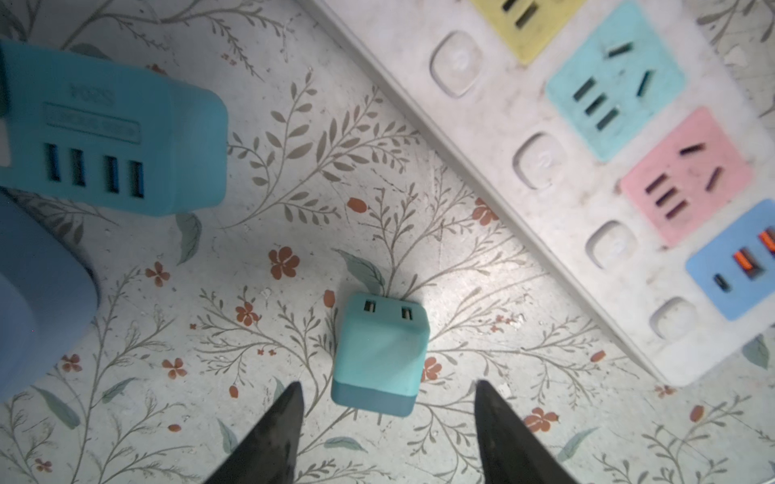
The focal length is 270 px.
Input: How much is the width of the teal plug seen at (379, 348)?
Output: about 4.1 cm
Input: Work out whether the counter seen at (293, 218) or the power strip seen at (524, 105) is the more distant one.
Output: the counter
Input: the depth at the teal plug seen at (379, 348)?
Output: about 12.2 cm
